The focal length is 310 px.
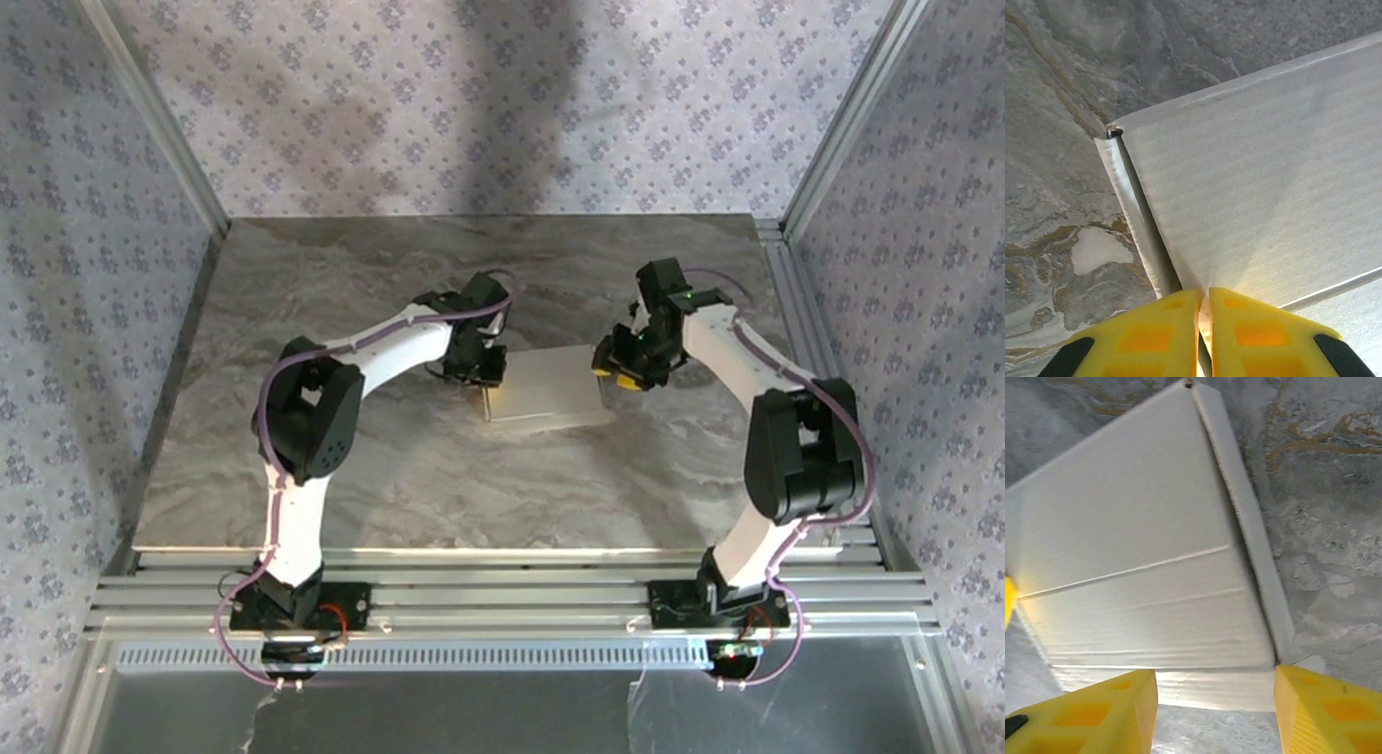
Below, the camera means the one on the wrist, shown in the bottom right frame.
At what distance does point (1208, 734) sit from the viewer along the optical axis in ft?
0.776

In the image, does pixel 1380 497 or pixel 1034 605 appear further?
pixel 1034 605

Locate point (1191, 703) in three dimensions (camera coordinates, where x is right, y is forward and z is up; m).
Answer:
(-0.001, 0.185, -0.083)

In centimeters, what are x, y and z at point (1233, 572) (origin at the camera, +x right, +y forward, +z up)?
(1.8, 13.9, -0.3)

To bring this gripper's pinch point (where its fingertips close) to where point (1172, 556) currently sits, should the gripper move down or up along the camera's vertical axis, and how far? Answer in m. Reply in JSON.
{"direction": "up", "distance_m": 0.040}

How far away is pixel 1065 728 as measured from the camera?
6.3cm

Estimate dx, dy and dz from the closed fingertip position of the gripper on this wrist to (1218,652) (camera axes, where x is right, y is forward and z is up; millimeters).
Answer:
(6, 66, -10)

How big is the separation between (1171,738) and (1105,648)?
0.374ft

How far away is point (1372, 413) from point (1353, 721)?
0.119 meters

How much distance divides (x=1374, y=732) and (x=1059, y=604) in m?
0.202

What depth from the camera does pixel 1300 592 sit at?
0.527 ft

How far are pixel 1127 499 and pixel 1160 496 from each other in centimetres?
2.0

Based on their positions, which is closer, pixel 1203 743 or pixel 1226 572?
pixel 1226 572

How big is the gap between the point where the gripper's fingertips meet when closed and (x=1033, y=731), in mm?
50

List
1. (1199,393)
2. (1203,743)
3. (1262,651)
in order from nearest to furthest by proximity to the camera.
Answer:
(1199,393)
(1262,651)
(1203,743)

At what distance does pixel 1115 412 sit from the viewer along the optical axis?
0.177m

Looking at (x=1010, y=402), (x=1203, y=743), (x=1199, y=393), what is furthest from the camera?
(x=1203, y=743)

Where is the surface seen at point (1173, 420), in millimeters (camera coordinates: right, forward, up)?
(-8, 128, 61)

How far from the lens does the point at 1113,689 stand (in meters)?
0.078

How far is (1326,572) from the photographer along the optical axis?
0.494 ft

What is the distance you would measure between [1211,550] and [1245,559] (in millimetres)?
16

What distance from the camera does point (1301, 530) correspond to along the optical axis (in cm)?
15.0

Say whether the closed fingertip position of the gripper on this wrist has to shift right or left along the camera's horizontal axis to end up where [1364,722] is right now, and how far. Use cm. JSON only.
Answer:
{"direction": "right", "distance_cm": 2.9}

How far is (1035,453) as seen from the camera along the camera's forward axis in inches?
8.60

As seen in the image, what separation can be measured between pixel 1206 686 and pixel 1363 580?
0.101 m

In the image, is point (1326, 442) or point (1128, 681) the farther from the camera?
point (1326, 442)

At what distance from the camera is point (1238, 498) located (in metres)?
0.135
